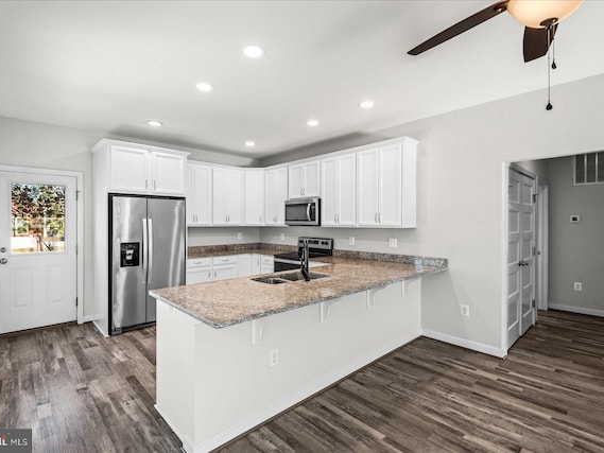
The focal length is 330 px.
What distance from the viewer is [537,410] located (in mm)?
2463

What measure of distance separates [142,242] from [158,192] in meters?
0.70

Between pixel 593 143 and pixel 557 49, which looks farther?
pixel 593 143

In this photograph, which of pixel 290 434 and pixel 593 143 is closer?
pixel 290 434

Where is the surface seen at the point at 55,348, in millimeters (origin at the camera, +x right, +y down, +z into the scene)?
(-2705, 1339, 3542)

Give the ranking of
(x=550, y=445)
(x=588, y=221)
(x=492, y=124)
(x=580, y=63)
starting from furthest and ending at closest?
1. (x=588, y=221)
2. (x=492, y=124)
3. (x=580, y=63)
4. (x=550, y=445)

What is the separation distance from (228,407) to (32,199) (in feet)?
12.5

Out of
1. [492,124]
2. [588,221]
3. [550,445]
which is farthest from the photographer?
[588,221]

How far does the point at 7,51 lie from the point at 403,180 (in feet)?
12.1

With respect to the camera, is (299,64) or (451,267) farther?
(451,267)

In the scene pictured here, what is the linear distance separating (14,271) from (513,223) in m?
5.86

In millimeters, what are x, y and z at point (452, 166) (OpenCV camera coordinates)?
(1703, -685, 3706)

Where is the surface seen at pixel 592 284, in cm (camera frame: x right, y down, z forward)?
(425, 85, 482)

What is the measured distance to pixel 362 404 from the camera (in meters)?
2.51

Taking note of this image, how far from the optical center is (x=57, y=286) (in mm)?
4204

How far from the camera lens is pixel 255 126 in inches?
166

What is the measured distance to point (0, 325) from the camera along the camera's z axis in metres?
3.82

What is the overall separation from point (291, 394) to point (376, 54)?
264cm

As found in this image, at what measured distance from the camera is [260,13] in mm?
1930

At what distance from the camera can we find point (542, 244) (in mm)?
5144

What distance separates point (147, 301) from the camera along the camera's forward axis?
423 centimetres

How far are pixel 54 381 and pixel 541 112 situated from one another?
5051 mm

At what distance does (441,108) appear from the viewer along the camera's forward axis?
3.62m
